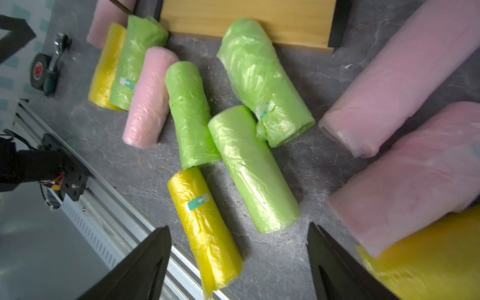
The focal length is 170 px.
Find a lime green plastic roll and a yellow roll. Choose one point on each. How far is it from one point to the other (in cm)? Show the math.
Lime green plastic roll: pixel (262, 86), depth ≈ 18.7 cm
Yellow roll: pixel (214, 248), depth ≈ 19.6 cm
Offset across the image ≈ 18.1 cm
Depth offset = 19.6 - 18.7 = 0.9 cm
Straight-line distance = √(offset across the image² + depth offset²) = √(18.1² + 0.9²) = 18.1 cm
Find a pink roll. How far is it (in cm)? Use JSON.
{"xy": [370, 120], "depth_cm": 14.3}
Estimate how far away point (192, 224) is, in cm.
20.5
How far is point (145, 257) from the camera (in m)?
0.071
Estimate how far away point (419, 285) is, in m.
0.126
